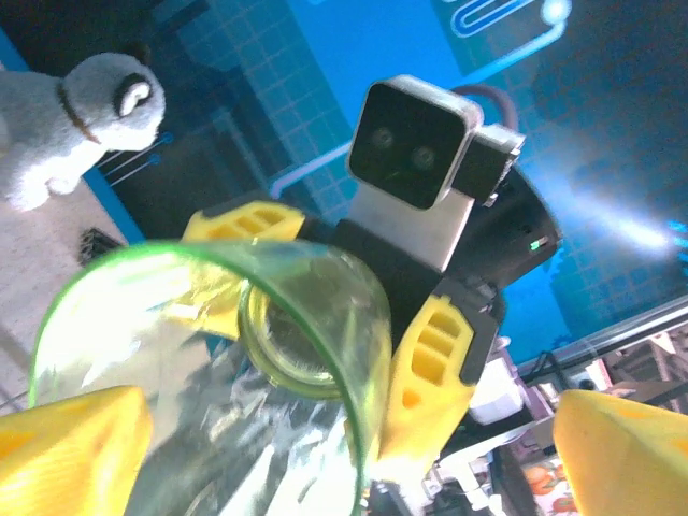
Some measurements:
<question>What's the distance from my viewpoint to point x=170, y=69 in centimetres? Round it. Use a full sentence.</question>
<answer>The distance from the camera to point x=170, y=69 is 66 cm.</answer>
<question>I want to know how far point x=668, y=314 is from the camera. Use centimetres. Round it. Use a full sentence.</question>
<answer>Point x=668, y=314 appears at a camera distance of 73 cm.</answer>
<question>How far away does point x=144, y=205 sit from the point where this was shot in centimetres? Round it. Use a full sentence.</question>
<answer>Relative to the camera, point x=144, y=205 sits at a depth of 73 cm.</answer>
